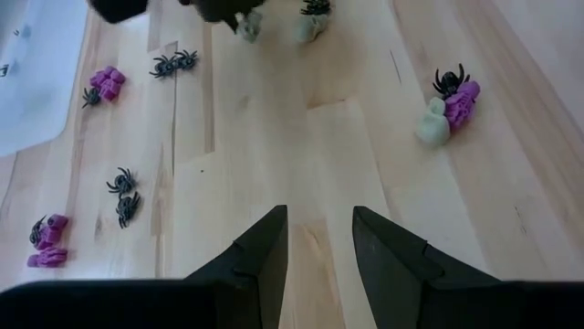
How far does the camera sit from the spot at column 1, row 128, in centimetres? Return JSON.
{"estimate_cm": 37.9}

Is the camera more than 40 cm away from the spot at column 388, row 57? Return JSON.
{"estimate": false}

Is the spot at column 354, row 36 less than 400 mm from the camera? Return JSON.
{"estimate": true}

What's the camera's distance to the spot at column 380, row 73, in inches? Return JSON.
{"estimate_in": 9.3}

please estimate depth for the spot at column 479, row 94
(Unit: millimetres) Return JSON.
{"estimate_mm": 206}

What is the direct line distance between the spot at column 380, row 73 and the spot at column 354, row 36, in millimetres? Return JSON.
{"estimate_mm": 47}

